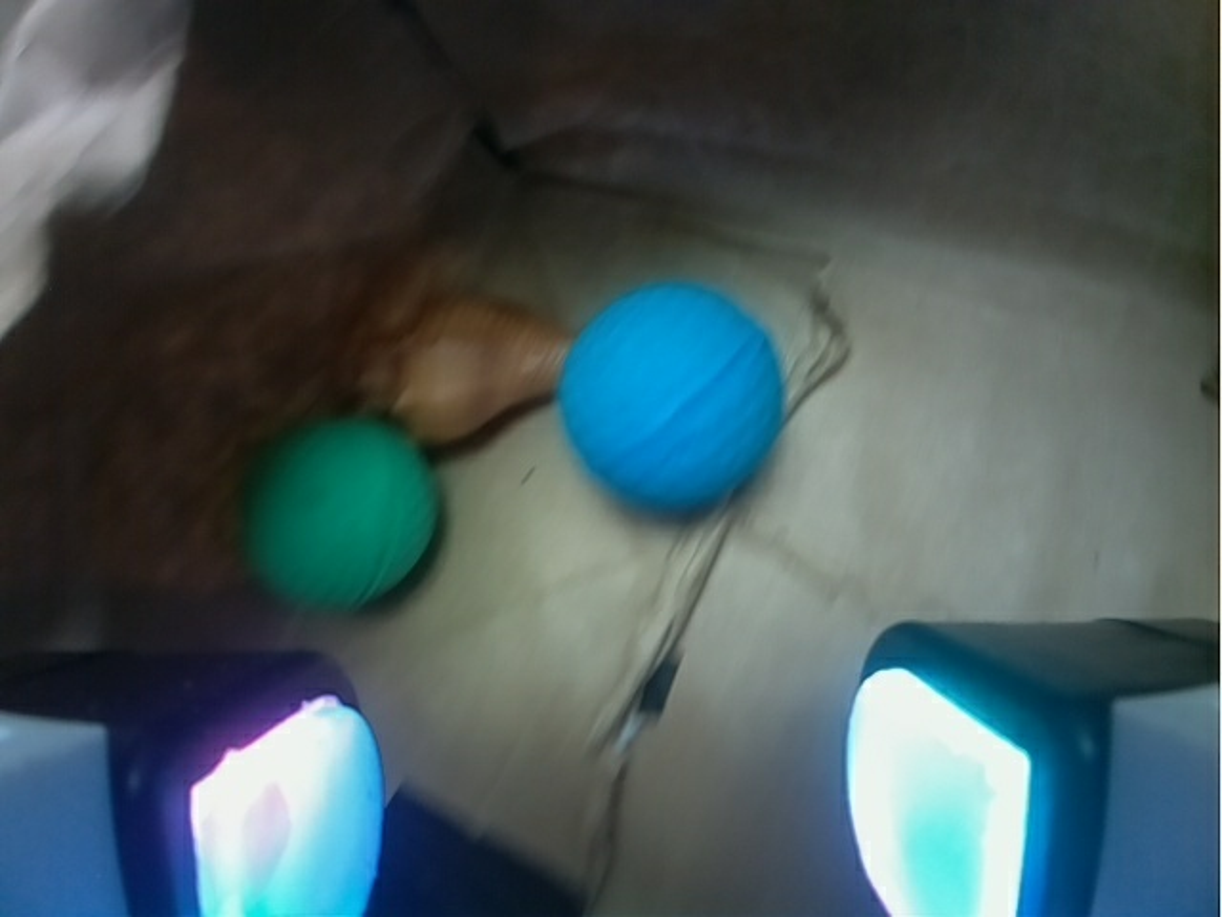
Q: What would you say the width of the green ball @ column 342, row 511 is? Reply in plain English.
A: It measures about 1.6 inches.
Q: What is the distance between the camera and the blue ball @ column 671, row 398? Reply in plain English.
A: The blue ball @ column 671, row 398 sits about 4.1 inches away.
